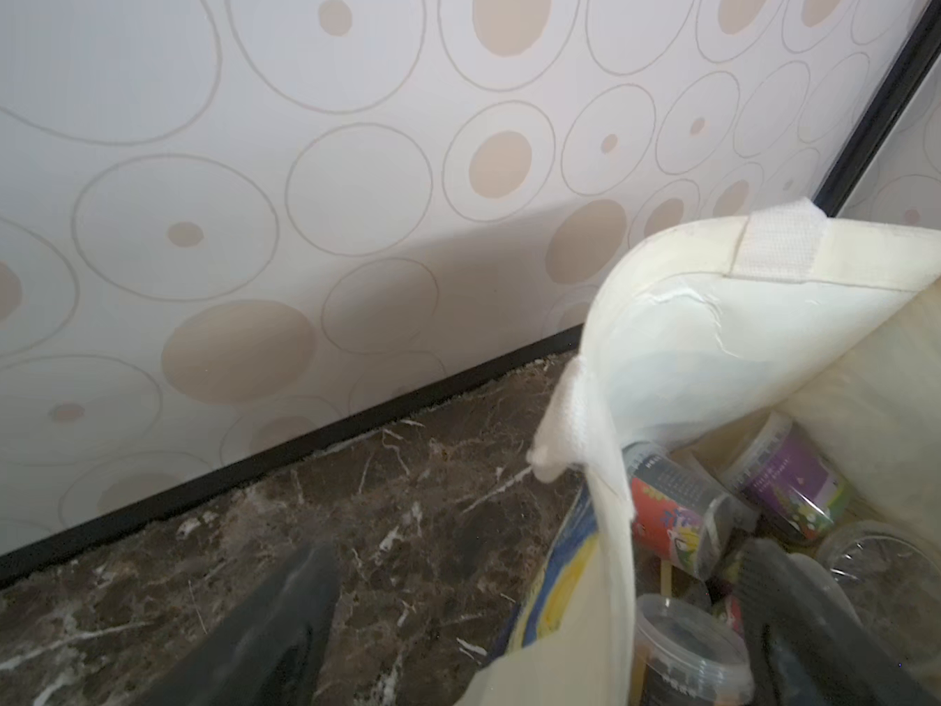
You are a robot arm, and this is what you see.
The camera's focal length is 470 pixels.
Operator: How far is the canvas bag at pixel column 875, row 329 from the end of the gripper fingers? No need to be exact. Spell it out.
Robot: Ten inches.
